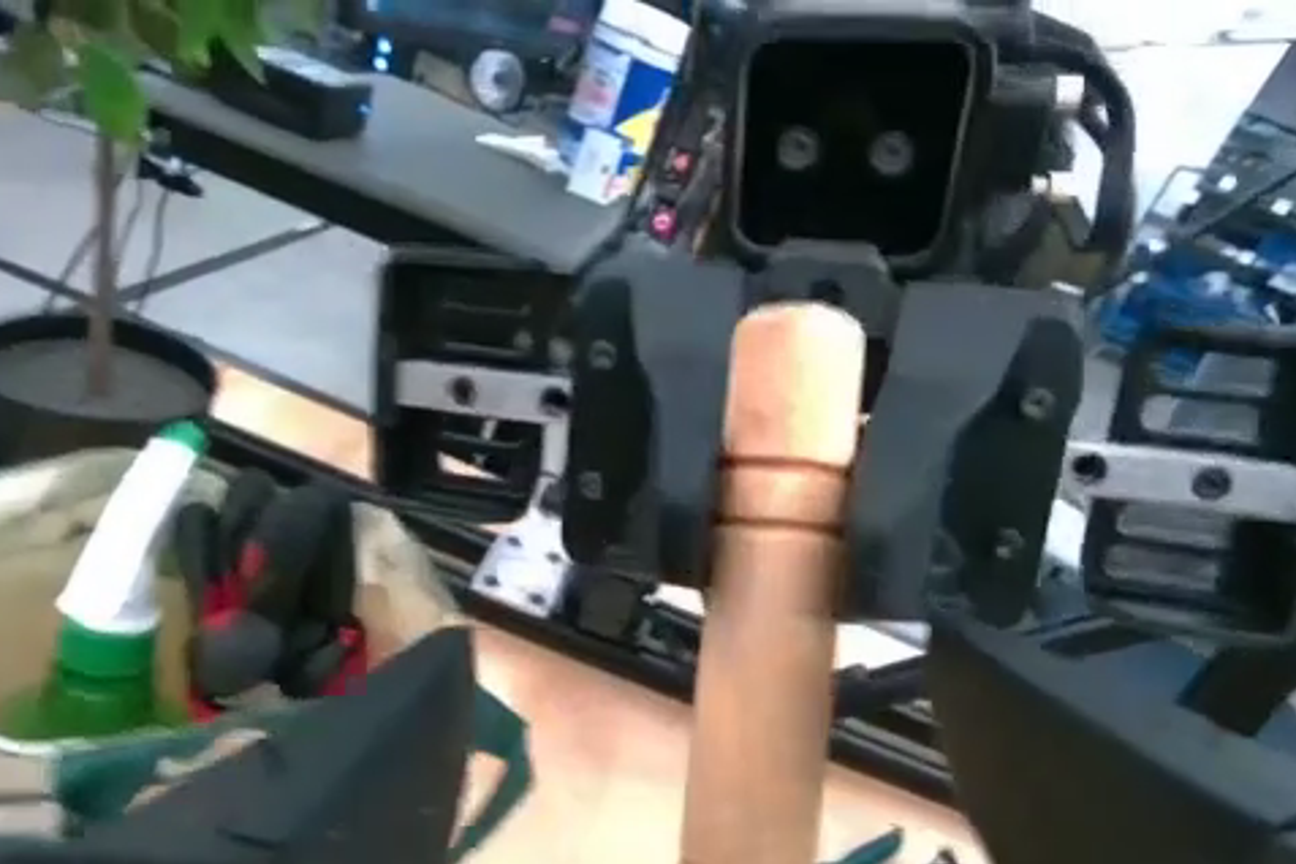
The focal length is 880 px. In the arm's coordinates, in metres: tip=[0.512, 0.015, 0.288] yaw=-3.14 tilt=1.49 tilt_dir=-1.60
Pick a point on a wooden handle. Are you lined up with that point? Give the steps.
Wooden handle: at (759, 729)
Where the gripper would land if lowered straight down: (694, 651)
Gap right in the image ≈ 0.006 m
Gap up in the image ≈ -0.012 m
Image right, in the arm's axes = (cos(yaw), sin(yaw)) = (cos(-3.14), sin(-3.14)) = (-1.000, -0.002)
Image up, in the arm's axes = (-sin(yaw), cos(yaw)) = (0.002, -1.000)
Move = gap right × image right + gap up × image up = 0.006 × (-1.000, -0.002) + (-0.012) × (0.002, -1.000) = (-0.006, 0.012) m
Target = tip + move = (0.512, 0.015) + (-0.006, 0.012) = (0.506, 0.027) m
Distance to move = √((-0.006)² + 0.012²) = 0.013 m
Lined up (within 0.02 m)? 0.013 < 0.02, so yes
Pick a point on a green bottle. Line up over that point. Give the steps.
Green bottle: at (96, 702)
Where the gripper would land if lowered straight down: (694, 651)
Gap right in the image ≈ -0.131 m
Gap up in the image ≈ 0.147 m (measured parallel to the ground, though from here the point appears below the landing spot)
Image right, in the arm's axes = (cos(yaw), sin(yaw)) = (cos(-3.14), sin(-3.14)) = (-1.000, -0.002)
Image up, in the arm's axes = (-sin(yaw), cos(yaw)) = (0.002, -1.000)
Move = gap right × image right + gap up × image up = -0.131 × (-1.000, -0.002) + 0.147 × (0.002, -1.000) = (0.131, -0.147) m
Target = tip + move = (0.512, 0.015) + (0.131, -0.147) = (0.643, -0.132) m
Distance to move = √(0.131² + (-0.147)²) = 0.197 m
Lined up to begin with (within 0.02 m)? 0.197 ≥ 0.02, so no
